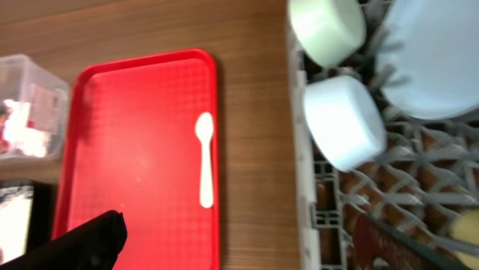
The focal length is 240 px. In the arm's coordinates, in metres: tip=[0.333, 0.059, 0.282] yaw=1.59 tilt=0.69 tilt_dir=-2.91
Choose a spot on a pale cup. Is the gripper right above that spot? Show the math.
Pale cup: pixel (328, 28)
Spot straight below the gripper: (270, 202)
Offset right in the picture ≈ 0.080 m
Offset up in the picture ≈ 0.206 m
Picture right, in the arm's axes = (cos(yaw), sin(yaw)) = (cos(1.59), sin(1.59)) = (-0.019, 1.000)
Picture up, in the arm's axes = (-sin(yaw), cos(yaw)) = (-1.000, -0.019)
Move = offset right × picture right + offset up × picture up = 0.080 × (-0.019, 1.000) + 0.206 × (-1.000, -0.019) = (-0.208, 0.076) m
New position = tip + move = (0.333, 0.059) + (-0.208, 0.076) = (0.125, 0.135) m
Distance to move = √((-0.208)² + 0.076²) = 0.221 m
Lined up (within 0.02 m)? 0.221 ≥ 0.02, so no
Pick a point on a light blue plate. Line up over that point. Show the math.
Light blue plate: pixel (433, 61)
Spot straight below the gripper: (270, 202)
Offset right in the picture ≈ 0.202 m
Offset up in the picture ≈ 0.166 m
Picture right, in the arm's axes = (cos(yaw), sin(yaw)) = (cos(1.59), sin(1.59)) = (-0.019, 1.000)
Picture up, in the arm's axes = (-sin(yaw), cos(yaw)) = (-1.000, -0.019)
Move = offset right × picture right + offset up × picture up = 0.202 × (-0.019, 1.000) + 0.166 × (-1.000, -0.019) = (-0.170, 0.199) m
New position = tip + move = (0.333, 0.059) + (-0.170, 0.199) = (0.163, 0.258) m
Distance to move = √((-0.170)² + 0.199²) = 0.262 m
Already lined up (within 0.02 m)? 0.262 ≥ 0.02, so no
